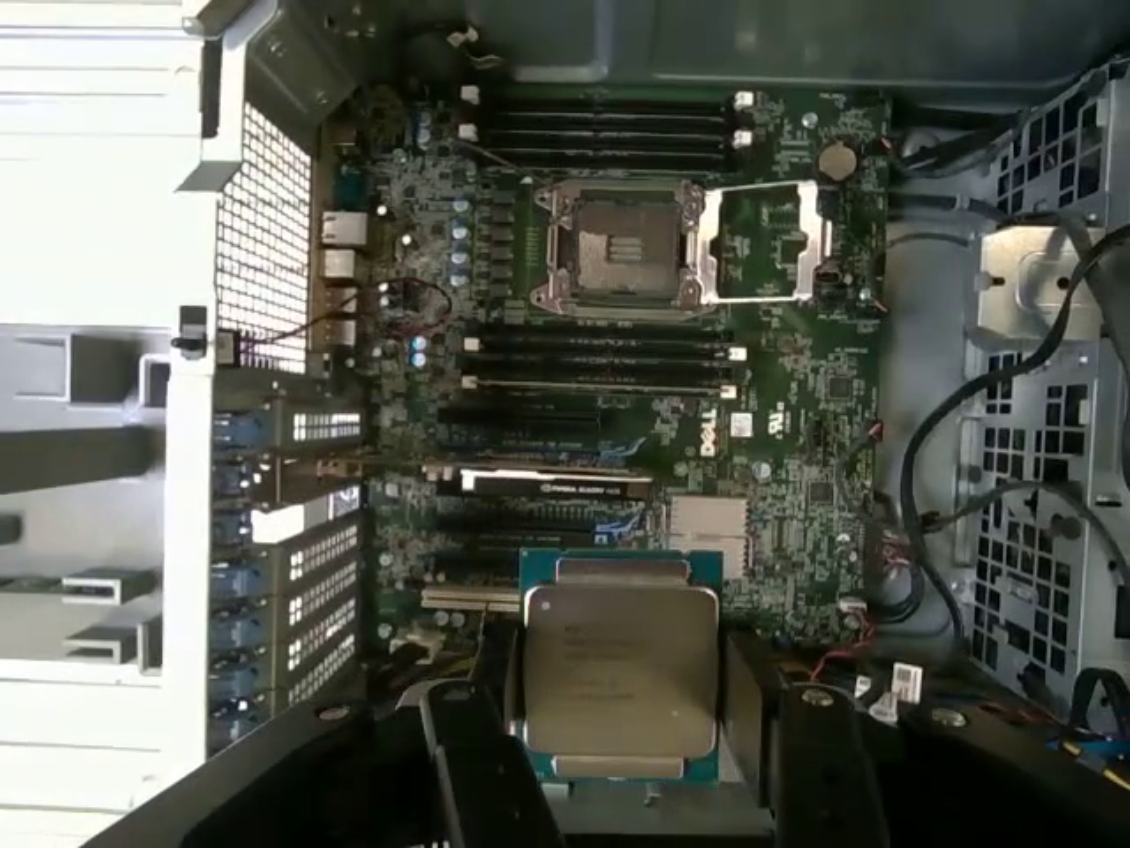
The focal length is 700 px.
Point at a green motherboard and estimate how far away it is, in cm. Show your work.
Location: (622, 318)
Edges: (364, 363), (876, 363)
Size in the image = 876 - 364 = 512 px
Physical size ~ 28.7 cm
Depth = focal length * physical size / size in the image = 700 * 28.7 / 512 = 39.2 cm
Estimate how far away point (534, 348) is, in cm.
38.8
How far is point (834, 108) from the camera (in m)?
0.382
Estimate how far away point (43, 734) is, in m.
0.437
